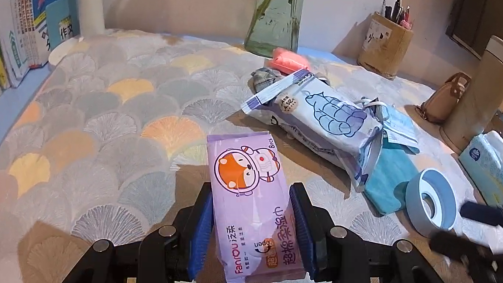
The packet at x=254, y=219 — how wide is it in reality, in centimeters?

Somewhere near 3.7 centimeters.

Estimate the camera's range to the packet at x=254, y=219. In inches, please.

About 3.9 inches from the camera.

